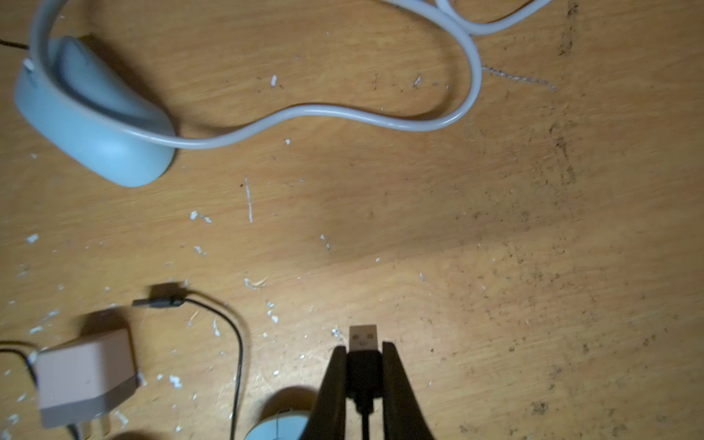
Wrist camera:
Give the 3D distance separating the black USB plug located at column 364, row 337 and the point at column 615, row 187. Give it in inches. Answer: 9.1 inches
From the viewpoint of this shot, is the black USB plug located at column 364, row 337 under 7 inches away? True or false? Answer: true
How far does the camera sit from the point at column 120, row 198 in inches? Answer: 7.2 inches
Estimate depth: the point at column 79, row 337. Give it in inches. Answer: 7.1 inches
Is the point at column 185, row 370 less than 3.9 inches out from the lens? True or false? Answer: false
